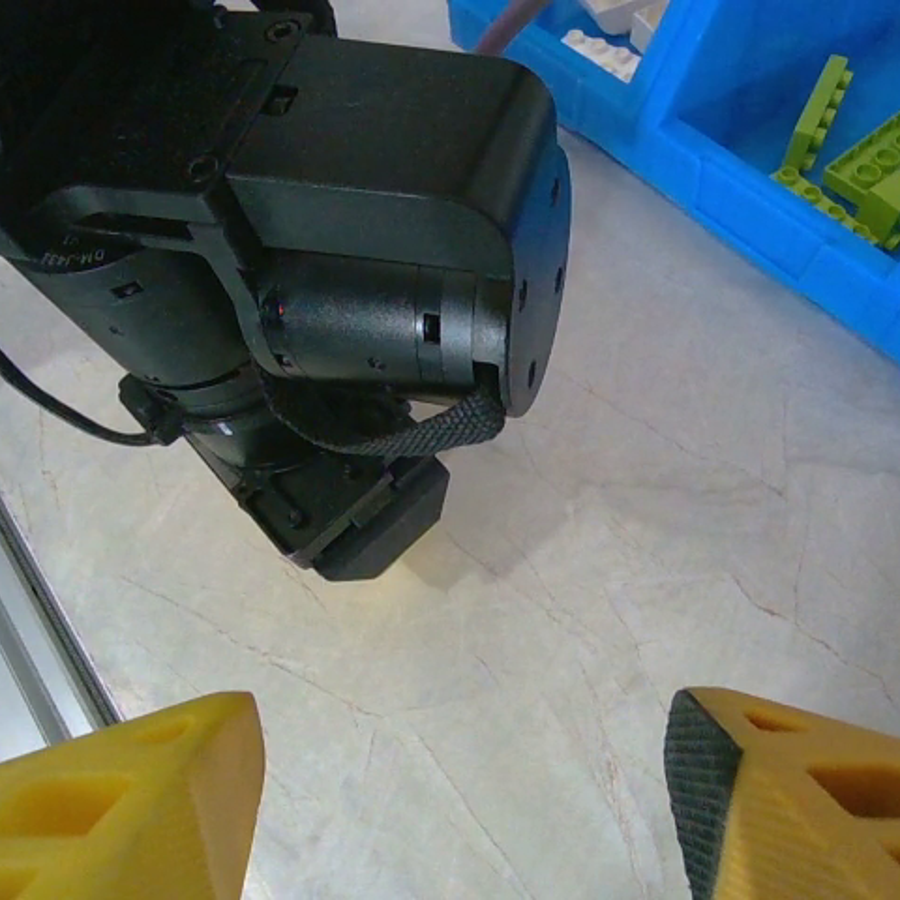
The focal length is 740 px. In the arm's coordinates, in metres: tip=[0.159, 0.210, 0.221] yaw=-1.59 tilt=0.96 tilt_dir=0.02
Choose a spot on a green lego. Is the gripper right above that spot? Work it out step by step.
Green lego: at (824, 104)
Spot straight below the gripper: (500, 812)
Offset right in the picture ≈ 0.182 m
Offset up in the picture ≈ 0.325 m
Picture right, in the arm's axes = (cos(yaw), sin(yaw)) = (cos(-1.59), sin(-1.59)) = (-0.019, -1.000)
Picture up, in the arm's axes = (-sin(yaw), cos(yaw)) = (1.000, -0.019)
Move = offset right × picture right + offset up × picture up = 0.182 × (-0.019, -1.000) + 0.325 × (1.000, -0.019) = (0.322, -0.188) m
Goal = tip + move = (0.159, 0.210) + (0.322, -0.188) = (0.481, 0.022) m
Distance to move = √(0.322² + (-0.188)²) = 0.373 m
Lined up (within 0.02 m)? 0.373 ≥ 0.02, so no
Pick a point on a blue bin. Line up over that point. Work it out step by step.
Blue bin: at (707, 113)
Spot straight below the gripper: (500, 812)
Offset right in the picture ≈ 0.117 m
Offset up in the picture ≈ 0.309 m
Picture right, in the arm's axes = (cos(yaw), sin(yaw)) = (cos(-1.59), sin(-1.59)) = (-0.019, -1.000)
Picture up, in the arm's axes = (-sin(yaw), cos(yaw)) = (1.000, -0.019)
Move = offset right × picture right + offset up × picture up = 0.117 × (-0.019, -1.000) + 0.309 × (1.000, -0.019) = (0.307, -0.123) m
Goal = tip + move = (0.159, 0.210) + (0.307, -0.123) = (0.466, 0.087) m
Distance to move = √(0.307² + (-0.123)²) = 0.331 m
Lined up to begin with (within 0.02 m)? 0.331 ≥ 0.02, so no
